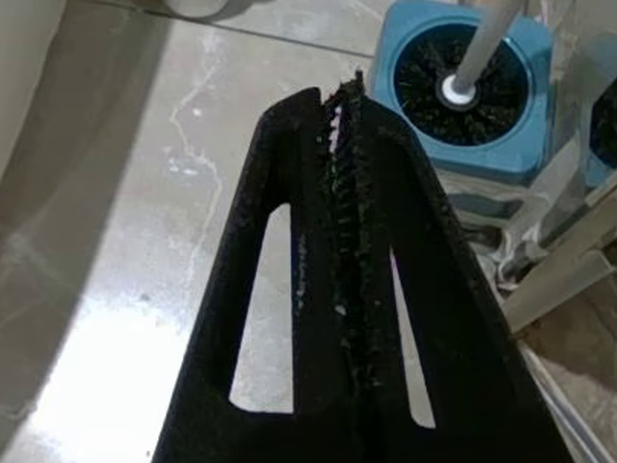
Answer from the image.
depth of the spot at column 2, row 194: 0.685 m.
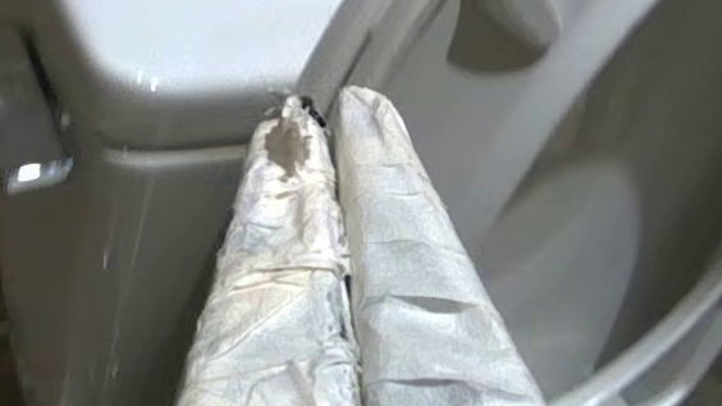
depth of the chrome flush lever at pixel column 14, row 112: 0.278 m.
